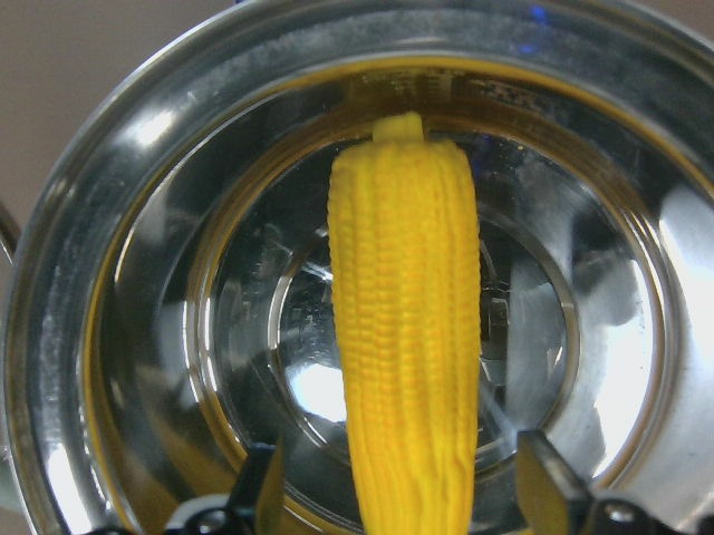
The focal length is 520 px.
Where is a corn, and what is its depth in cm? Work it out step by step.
Position in the image: (403, 223)
Edge pixels: (336, 328), (478, 321)
Size in pixels = sqrt((478 - 336)^2 + (328 - 321)^2) = 142 px
Physical size: about 4.9 cm
Distance from the camera = focal length * physical size / size in pixels = 520 * 4.9 / 142 = 17.9 cm
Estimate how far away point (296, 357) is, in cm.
24.8
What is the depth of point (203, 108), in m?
0.139
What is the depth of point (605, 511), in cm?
10.6
